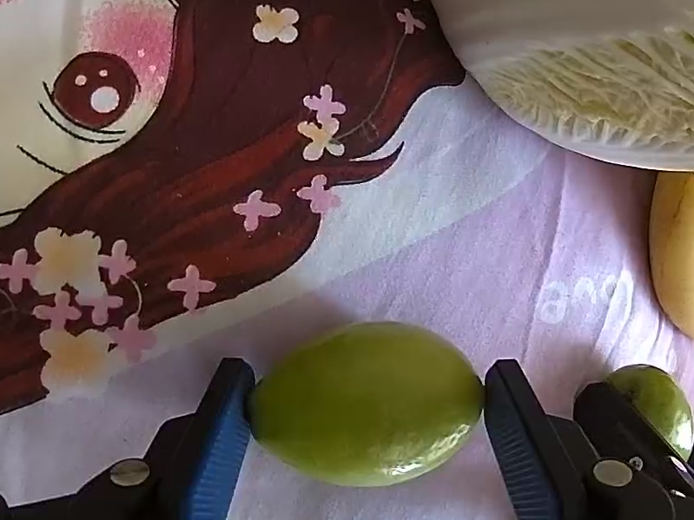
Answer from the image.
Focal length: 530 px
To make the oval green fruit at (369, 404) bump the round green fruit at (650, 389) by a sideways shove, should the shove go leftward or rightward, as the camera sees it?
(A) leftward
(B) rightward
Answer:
B
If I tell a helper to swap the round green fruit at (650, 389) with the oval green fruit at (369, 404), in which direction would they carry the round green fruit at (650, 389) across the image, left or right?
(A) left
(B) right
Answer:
A
